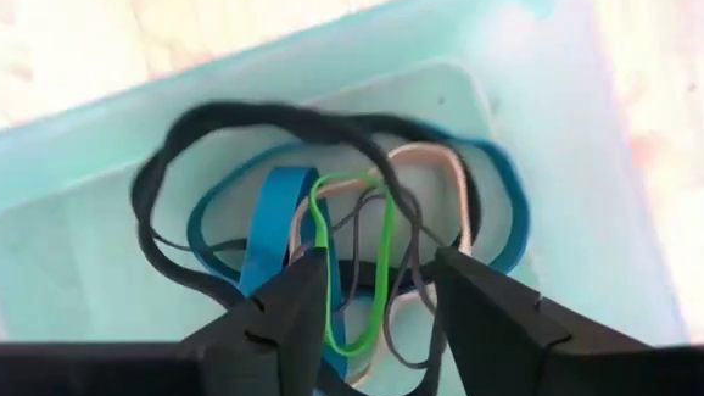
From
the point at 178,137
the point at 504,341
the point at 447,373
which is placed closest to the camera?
the point at 504,341

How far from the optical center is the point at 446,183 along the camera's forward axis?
0.597 feet

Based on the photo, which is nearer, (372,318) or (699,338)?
(372,318)

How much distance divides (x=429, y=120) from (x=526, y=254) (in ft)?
0.26

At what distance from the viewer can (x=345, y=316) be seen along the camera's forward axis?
0.570 ft

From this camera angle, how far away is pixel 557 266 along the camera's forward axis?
191 mm

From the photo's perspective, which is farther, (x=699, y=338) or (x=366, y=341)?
(x=699, y=338)

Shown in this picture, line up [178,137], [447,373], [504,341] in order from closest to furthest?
[504,341]
[178,137]
[447,373]

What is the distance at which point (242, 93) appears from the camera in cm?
17.4

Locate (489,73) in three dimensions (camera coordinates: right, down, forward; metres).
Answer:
(0.064, -0.058, 0.185)

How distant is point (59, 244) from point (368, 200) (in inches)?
5.39

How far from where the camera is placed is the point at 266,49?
174 millimetres

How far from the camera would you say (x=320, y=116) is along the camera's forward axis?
0.551ft

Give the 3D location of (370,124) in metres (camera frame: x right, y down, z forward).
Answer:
(0.008, -0.032, 0.175)

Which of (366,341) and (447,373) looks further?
(447,373)

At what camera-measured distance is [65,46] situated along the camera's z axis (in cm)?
16.6

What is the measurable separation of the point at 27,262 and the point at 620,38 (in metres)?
0.29

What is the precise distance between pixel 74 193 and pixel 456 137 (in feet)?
0.56

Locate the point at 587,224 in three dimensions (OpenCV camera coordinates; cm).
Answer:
(11.3, 1.3, 19.2)

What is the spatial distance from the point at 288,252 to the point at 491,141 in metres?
0.10

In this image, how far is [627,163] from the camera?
0.19 m

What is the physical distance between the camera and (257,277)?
0.485 feet

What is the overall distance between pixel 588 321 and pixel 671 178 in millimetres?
177
